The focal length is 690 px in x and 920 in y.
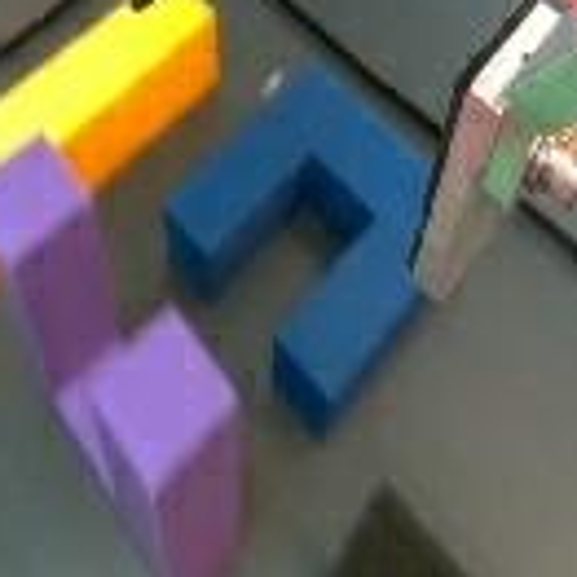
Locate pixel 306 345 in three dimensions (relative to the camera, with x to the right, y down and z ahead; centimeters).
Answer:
(0.7, 1.7, 27.5)

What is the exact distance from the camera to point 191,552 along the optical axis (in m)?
0.22

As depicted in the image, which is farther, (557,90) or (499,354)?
(499,354)

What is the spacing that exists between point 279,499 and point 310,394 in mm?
34

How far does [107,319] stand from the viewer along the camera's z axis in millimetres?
253

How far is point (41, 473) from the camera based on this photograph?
277 mm

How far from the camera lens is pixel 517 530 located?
0.28 m

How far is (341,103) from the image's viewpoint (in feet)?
1.09

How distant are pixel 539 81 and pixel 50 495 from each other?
9.07 inches

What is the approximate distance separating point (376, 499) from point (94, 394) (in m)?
0.11

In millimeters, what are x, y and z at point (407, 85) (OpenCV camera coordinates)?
(62, -80, 363)

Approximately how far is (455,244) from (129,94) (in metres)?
0.23

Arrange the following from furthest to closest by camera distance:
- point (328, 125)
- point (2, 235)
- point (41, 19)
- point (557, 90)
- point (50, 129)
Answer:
1. point (41, 19)
2. point (328, 125)
3. point (50, 129)
4. point (2, 235)
5. point (557, 90)

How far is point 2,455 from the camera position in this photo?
27.8cm

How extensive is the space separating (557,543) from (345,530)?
0.270 ft

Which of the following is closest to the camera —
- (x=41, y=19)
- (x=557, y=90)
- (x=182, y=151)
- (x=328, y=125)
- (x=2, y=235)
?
(x=557, y=90)

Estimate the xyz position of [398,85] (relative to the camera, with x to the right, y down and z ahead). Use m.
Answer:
(0.058, -0.081, 0.366)

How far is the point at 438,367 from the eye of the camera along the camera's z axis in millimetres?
309

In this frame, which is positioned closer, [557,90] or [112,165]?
[557,90]

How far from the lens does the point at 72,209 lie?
0.21 metres

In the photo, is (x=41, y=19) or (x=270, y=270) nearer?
(x=270, y=270)

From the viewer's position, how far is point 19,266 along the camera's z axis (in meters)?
0.20

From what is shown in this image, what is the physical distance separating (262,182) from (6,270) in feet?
0.42
